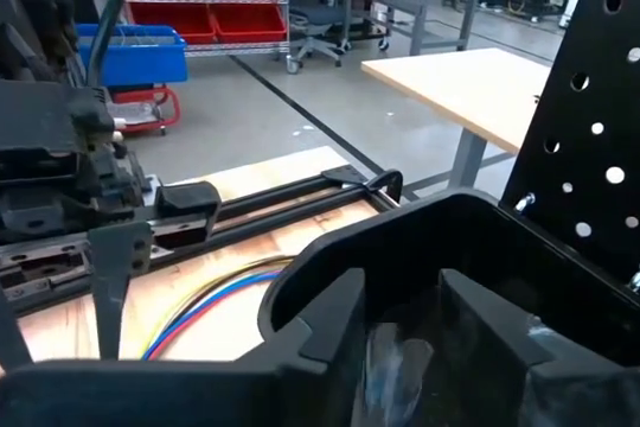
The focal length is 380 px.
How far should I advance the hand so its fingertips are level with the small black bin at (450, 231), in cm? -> 6.0
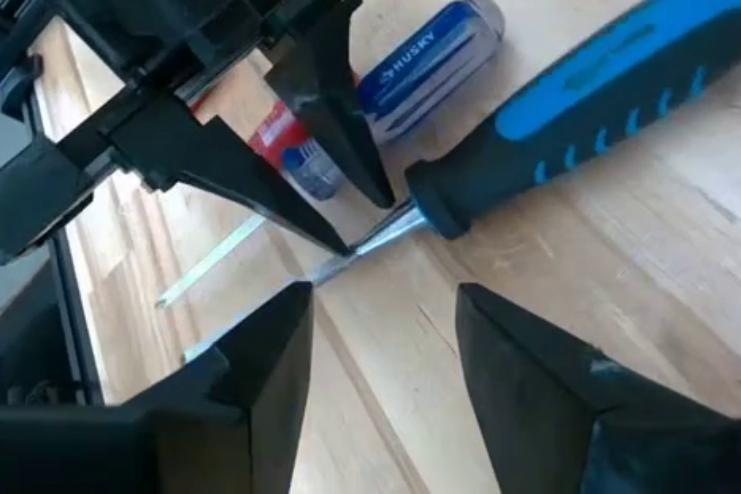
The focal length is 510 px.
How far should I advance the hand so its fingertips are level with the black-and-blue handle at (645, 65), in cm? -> 5.9
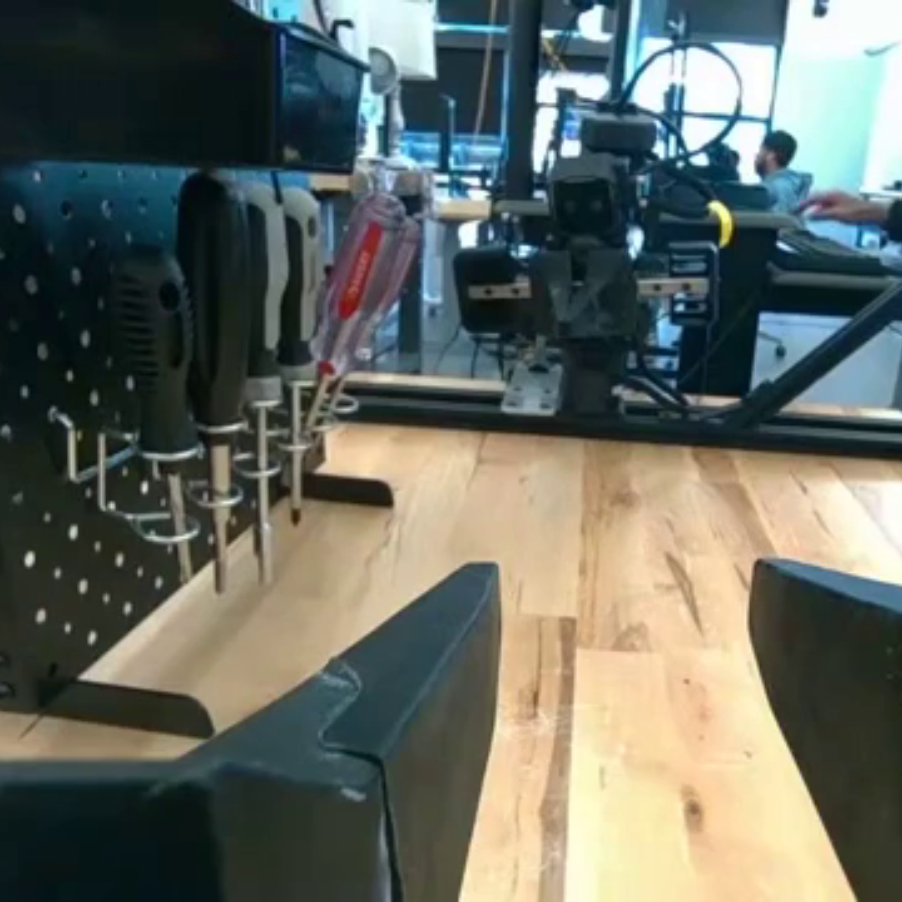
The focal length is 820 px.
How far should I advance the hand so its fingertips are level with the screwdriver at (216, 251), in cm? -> 23.9
